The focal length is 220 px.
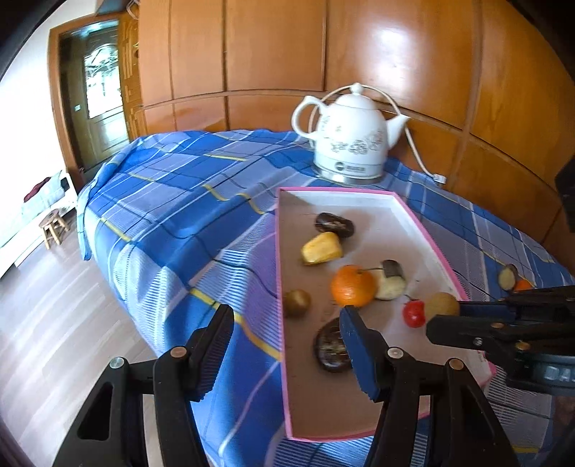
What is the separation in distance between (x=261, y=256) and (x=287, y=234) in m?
0.059

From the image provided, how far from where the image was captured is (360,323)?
0.096 m

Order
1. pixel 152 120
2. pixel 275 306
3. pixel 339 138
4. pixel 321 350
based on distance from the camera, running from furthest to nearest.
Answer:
1. pixel 152 120
2. pixel 339 138
3. pixel 275 306
4. pixel 321 350

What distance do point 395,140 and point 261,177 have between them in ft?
0.920

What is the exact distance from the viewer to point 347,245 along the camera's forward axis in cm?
26.3

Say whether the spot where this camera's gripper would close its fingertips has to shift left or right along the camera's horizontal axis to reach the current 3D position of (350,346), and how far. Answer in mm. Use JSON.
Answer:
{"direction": "right", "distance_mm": 30}

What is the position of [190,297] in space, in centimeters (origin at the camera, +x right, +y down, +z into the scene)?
(-9.7, 4.7, 20.5)

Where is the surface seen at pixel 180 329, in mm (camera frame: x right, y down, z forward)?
(-100, 75, 184)

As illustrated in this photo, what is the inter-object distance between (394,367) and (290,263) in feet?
0.588

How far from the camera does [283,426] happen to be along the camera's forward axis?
0.133 m

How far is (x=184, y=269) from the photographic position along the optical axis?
0.711 ft

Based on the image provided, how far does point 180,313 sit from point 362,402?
0.181m

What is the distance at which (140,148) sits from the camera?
1.941 feet

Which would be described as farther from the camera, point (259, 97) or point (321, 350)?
point (259, 97)

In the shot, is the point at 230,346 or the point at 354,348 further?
the point at 230,346

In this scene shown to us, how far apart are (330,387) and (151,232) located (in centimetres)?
28.4

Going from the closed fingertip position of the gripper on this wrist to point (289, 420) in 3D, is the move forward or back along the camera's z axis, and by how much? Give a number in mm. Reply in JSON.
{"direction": "back", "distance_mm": 27}

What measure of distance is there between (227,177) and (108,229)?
0.243 meters

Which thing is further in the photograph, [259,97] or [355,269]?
[259,97]

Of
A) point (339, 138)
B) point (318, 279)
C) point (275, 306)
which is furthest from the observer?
point (339, 138)

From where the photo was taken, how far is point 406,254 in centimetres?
25.2

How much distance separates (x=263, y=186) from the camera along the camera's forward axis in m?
0.351

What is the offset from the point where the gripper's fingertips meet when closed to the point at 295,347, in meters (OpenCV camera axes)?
(0.008, 0.045, 0.039)

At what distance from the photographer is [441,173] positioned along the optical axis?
0.440 metres

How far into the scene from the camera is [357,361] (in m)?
0.082

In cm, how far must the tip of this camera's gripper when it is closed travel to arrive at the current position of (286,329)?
6.1

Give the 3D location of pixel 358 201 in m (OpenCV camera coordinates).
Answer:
(0.113, -0.076, 0.325)
